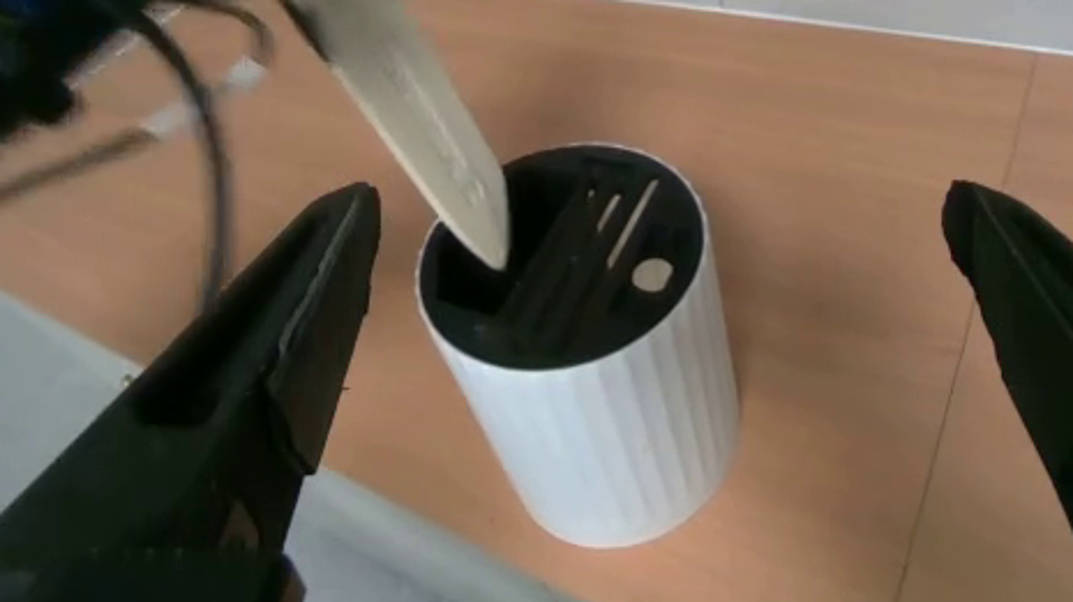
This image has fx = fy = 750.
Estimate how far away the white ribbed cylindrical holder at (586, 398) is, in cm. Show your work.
Actual span ≈ 13.4 cm
Edges: (494, 448), (722, 327)
Span in the image = √((722 − 494)² + (448 − 327)²) = 258 px
Depth = focal length × actual span / span in the image = 750 × 13.4 / 258 = 39.0 cm
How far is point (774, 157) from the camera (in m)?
0.68
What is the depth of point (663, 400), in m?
0.36
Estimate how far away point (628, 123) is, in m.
0.76
